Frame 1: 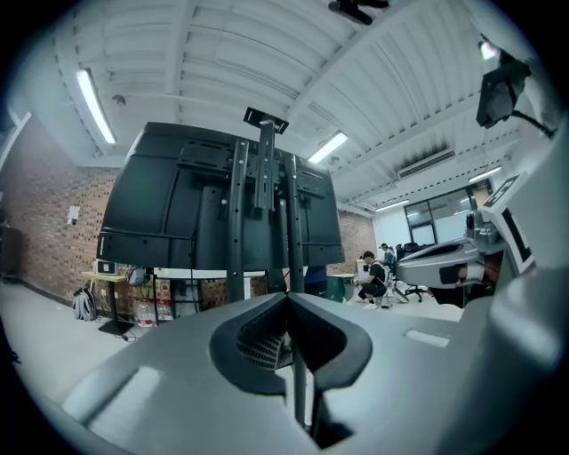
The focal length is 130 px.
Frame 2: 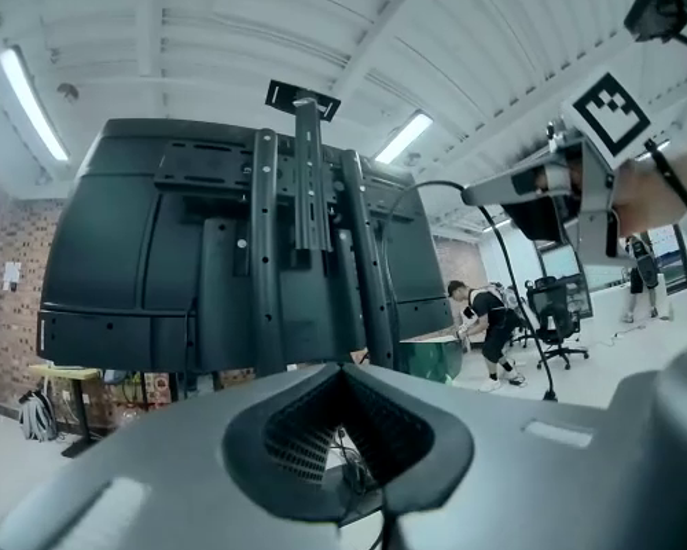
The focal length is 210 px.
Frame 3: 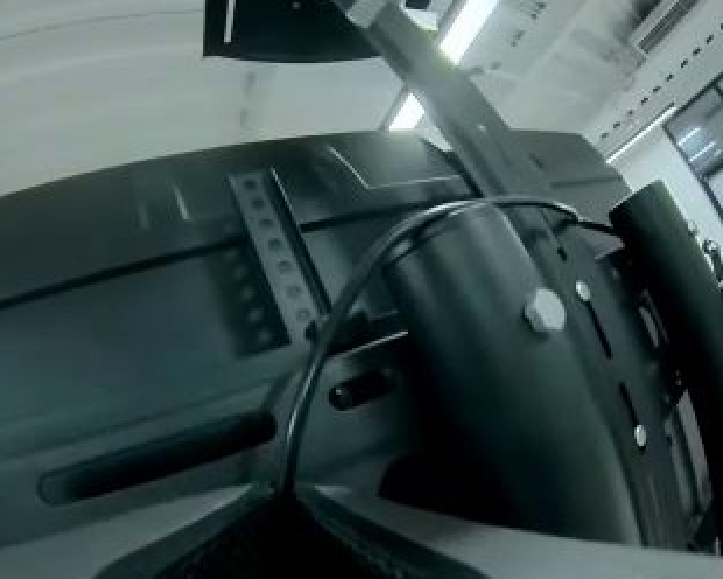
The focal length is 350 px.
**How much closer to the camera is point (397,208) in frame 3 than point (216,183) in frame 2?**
0.05 meters.

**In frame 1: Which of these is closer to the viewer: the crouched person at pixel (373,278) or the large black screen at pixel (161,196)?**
The large black screen.

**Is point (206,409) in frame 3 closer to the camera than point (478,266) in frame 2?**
Yes.

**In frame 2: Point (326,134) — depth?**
About 1.74 meters.

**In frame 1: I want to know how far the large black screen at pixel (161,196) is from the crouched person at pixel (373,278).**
About 2.75 meters.

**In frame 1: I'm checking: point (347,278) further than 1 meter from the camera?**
Yes.

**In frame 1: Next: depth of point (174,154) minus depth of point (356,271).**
About -3.34 meters.

